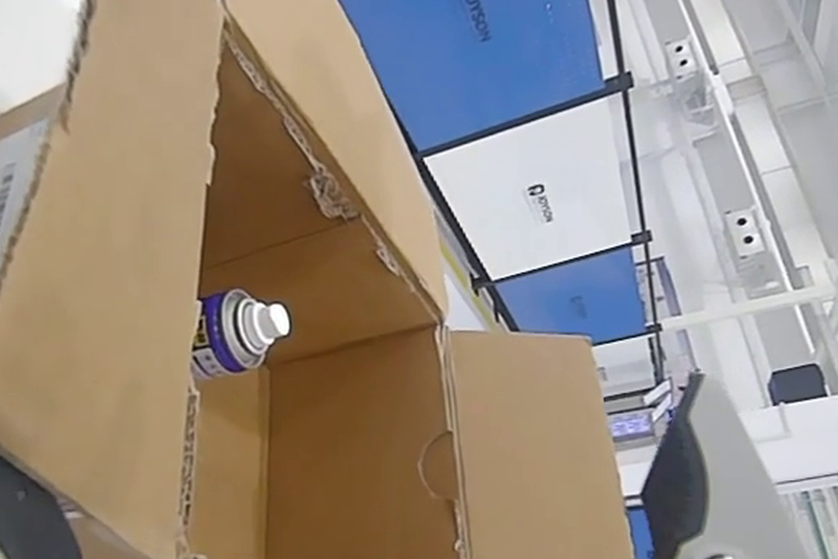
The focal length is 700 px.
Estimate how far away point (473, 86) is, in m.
3.074
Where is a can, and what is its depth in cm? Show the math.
Location: (237, 329)
Edges: (241, 288), (241, 373)
Size in pixels = 373 − 288 = 85 px
Physical size ≈ 5.0 cm
Depth = focal length × physical size ÷ size in pixels = 700 × 5.0 ÷ 85 = 41.2 cm
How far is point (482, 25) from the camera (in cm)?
277.8
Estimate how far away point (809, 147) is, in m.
6.974
